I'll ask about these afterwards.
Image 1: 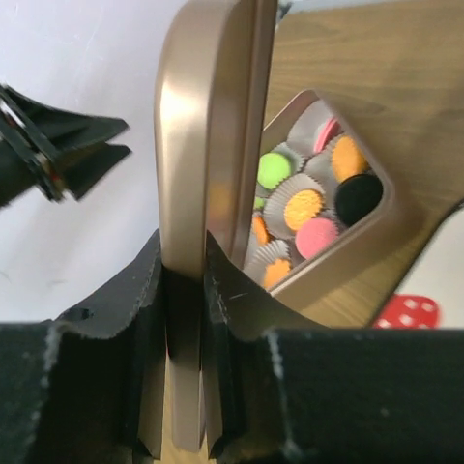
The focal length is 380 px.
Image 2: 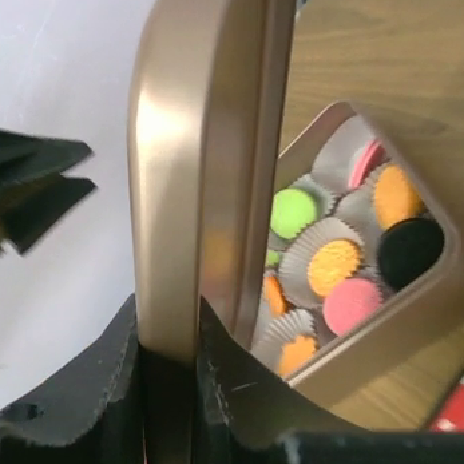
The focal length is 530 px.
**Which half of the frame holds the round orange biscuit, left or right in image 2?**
right

